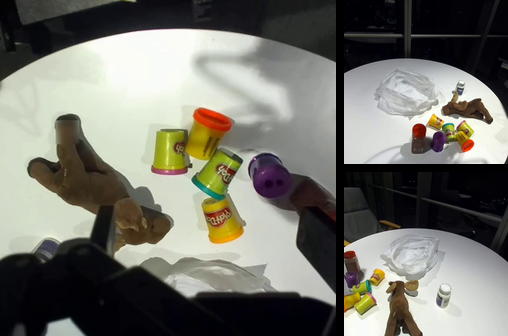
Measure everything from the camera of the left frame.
Estimate the distance that separates the point at (252, 13) and the yellow tub near (223, 221). Answer: 36.7 inches.
How far is it from the point at (138, 223) over to the point at (316, 25)? Answer: 40.9 inches.
Given the yellow tub near (223, 221) and the point at (252, 13), return the one farther from the camera. Answer: The point at (252, 13).
Please tell me the depth of the point at (215, 208) as seen from the camera. Answer: 18.6 inches.
